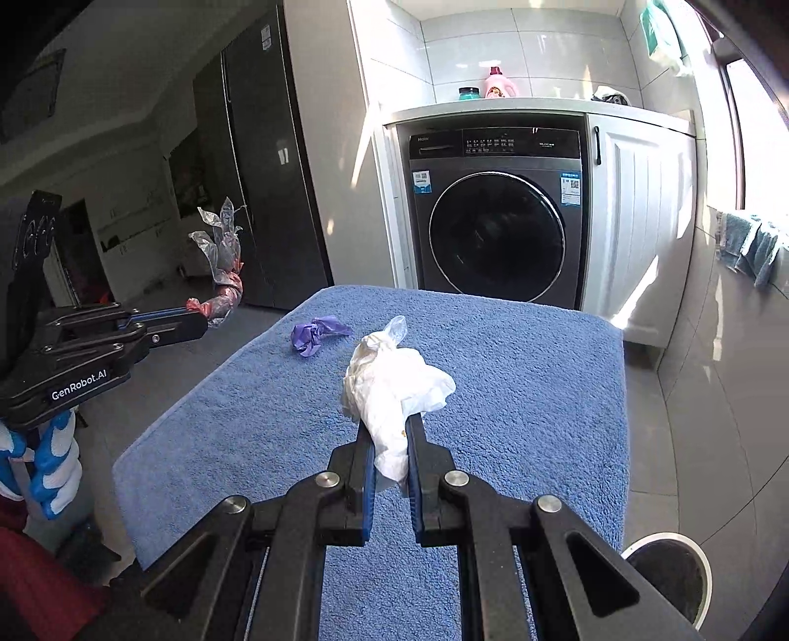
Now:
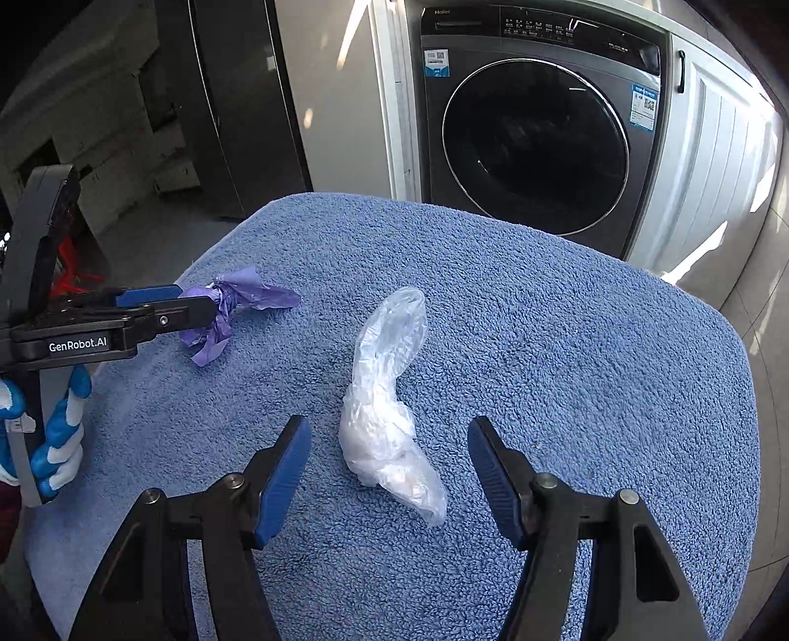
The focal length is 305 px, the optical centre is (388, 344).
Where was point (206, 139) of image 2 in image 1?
[240, 233]
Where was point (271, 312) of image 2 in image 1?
[339, 337]
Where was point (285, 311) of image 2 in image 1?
[345, 337]
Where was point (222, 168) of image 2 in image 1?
[254, 261]
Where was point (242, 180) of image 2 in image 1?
[272, 273]
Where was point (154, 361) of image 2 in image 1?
[269, 360]
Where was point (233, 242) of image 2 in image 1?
[304, 310]
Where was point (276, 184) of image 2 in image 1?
[304, 280]
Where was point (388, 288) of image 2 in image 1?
hidden
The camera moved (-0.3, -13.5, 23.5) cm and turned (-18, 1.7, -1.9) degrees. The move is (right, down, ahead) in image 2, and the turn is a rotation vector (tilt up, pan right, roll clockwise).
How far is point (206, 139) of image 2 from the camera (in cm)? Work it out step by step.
Same point in image 1: (240, 233)
Lens distortion: too large to triangulate
Depth ≈ 102.6 cm
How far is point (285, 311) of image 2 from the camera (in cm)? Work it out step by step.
Same point in image 1: (345, 337)
Lens distortion: small
Corrected for the turn = (345, 337) rotated by (18, -1.7, 1.9) degrees = (335, 235)
Disparity in y = 235 - 311 = -76 px
Pixels from centre = 235 - 344 = -109 px
Depth = (focal length · move down - pixels from centre · move ahead) / disparity = (305 · (-13.5) - (-109) · 23.5) / (-76) = (-4117.5 - (-2561.5)) / (-76) = -1556 / (-76) = 20.5 cm
